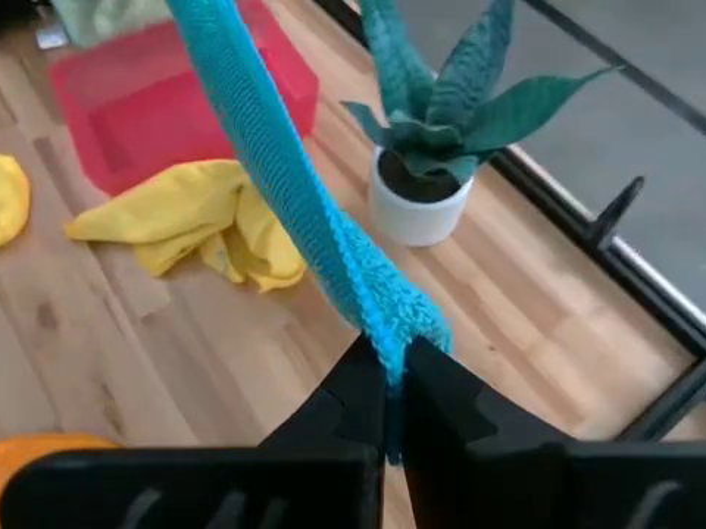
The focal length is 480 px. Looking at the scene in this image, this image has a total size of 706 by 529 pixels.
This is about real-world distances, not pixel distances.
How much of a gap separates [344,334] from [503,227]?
0.672 feet

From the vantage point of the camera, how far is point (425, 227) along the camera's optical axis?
0.459 metres

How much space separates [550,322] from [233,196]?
332 mm

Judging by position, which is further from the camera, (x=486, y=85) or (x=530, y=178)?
(x=530, y=178)

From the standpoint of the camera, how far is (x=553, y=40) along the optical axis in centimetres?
193.9

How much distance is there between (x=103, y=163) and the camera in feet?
1.706

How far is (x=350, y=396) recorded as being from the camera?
0.236 feet

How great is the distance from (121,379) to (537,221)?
1.458ft

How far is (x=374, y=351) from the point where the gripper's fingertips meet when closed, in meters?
0.020

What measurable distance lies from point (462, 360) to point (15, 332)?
427 mm

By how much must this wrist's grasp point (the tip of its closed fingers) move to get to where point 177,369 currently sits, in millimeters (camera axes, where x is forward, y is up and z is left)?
(329, -78, 172)

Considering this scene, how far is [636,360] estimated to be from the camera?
450mm

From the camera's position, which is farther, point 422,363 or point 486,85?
point 486,85

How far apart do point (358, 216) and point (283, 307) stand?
127mm

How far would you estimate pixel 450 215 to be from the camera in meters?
0.452

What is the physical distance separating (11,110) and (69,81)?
0.099 m

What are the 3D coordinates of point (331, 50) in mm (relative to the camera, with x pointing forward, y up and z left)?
(615, 276, 28)

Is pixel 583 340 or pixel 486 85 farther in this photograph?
pixel 583 340

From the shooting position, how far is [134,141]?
55.2 centimetres

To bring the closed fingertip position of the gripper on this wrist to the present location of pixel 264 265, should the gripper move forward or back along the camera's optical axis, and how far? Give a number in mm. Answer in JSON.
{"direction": "forward", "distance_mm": 362}

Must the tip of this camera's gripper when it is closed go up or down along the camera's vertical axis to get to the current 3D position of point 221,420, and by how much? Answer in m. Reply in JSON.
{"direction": "down", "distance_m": 0.120}

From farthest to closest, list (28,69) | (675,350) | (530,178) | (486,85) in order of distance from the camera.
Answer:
(28,69), (530,178), (675,350), (486,85)

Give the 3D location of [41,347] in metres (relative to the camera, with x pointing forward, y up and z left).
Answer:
(0.445, -0.079, 0.295)

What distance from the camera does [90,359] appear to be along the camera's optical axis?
1.446 feet

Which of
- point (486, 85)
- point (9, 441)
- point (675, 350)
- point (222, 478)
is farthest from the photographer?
point (675, 350)

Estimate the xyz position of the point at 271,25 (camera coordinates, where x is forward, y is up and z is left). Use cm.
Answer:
(55.2, 27.7, 9.5)

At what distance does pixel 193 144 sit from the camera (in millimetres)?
492
